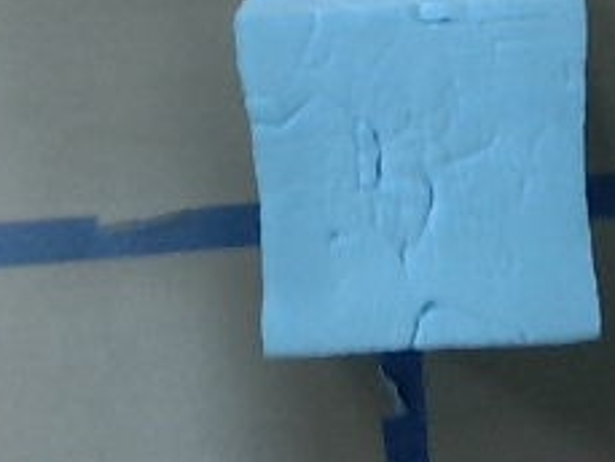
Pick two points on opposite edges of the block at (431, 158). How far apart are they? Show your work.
Actual span ≈ 5.5 cm
Edge pixels: (255, 167), (582, 151)
Span in pixels = √((582 − 255)² + (167 − 151)²) = 327 px
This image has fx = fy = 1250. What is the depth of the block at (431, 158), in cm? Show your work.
Depth = focal length × actual span / span in pixels = 1250 × 5.5 / 327 = 21.0 cm
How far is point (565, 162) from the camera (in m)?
0.210
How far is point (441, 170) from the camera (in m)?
0.210
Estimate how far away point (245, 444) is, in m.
0.281
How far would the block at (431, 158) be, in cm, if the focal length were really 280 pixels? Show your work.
Depth = focal length × actual span / span in pixels = 280 × 5.5 / 327 = 4.7 cm
